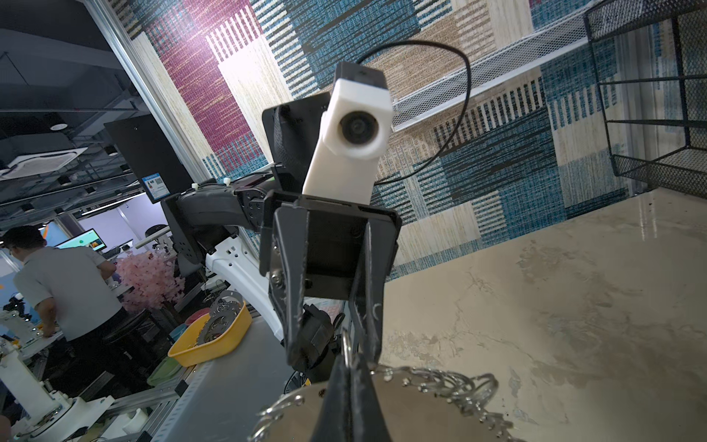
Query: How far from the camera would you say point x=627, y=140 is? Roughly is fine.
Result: roughly 57 cm
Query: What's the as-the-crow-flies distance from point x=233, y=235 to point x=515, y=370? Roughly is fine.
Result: roughly 51 cm
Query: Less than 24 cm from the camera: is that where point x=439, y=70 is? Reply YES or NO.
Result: NO
